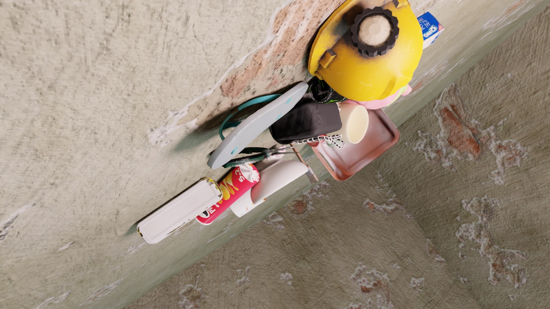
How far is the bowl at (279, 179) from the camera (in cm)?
107.2
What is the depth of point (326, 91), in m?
0.799
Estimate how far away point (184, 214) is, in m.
0.898
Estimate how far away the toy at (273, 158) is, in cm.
110.6
